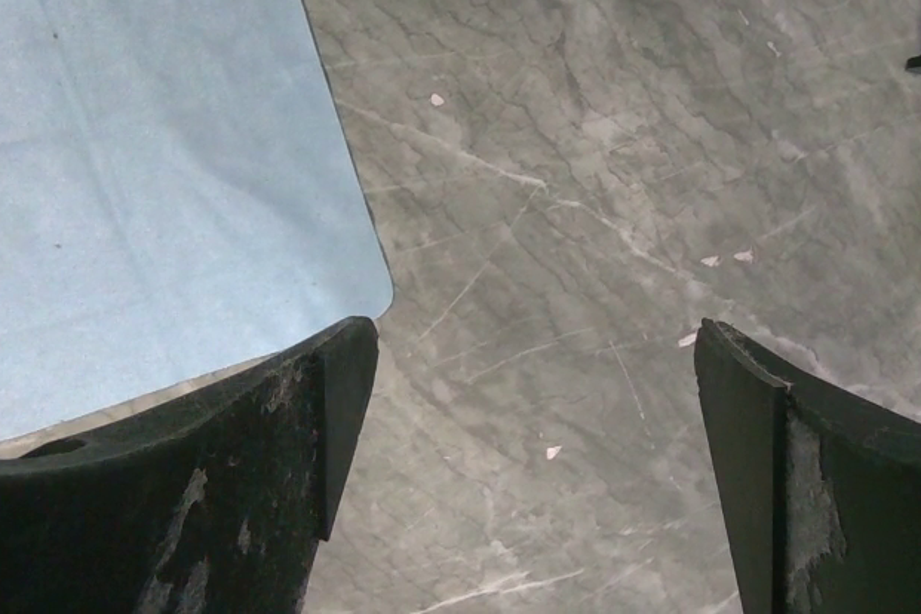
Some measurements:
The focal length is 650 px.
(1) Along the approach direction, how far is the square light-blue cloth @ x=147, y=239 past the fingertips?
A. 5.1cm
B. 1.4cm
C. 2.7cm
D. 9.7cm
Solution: A. 5.1cm
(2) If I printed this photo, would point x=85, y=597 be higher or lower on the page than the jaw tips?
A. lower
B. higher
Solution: A. lower
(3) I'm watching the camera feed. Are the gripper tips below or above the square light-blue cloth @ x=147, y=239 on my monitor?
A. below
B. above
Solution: A. below
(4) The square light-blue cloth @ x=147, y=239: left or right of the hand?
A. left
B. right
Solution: A. left
